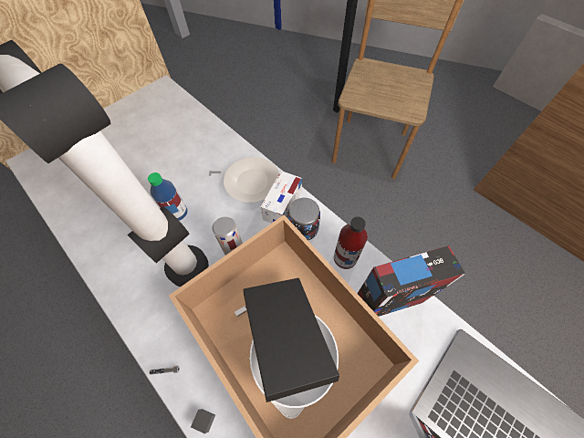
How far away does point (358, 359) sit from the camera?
67.3cm

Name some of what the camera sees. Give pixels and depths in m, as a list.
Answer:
- plate (250, 179): 0.913 m
- cube (203, 421): 0.598 m
- box (410, 280): 0.549 m

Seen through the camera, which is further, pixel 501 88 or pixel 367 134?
pixel 501 88

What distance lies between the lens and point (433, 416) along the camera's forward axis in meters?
0.612

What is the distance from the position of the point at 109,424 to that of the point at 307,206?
1.318 meters

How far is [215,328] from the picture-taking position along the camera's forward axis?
709 mm

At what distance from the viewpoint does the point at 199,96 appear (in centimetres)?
228.5

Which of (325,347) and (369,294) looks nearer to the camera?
(325,347)

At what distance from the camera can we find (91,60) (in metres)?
0.957

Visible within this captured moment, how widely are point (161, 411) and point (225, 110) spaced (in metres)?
1.830

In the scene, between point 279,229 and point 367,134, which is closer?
point 279,229

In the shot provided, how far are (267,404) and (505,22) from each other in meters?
2.742

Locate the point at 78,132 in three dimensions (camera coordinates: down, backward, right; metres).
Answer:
(-0.098, -0.350, -0.243)

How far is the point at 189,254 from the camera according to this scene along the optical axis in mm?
702

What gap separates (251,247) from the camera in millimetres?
705

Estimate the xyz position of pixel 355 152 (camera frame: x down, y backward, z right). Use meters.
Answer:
(-0.429, -2.001, 0.411)

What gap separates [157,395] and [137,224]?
45.97 inches

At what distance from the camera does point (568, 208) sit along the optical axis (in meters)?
1.502
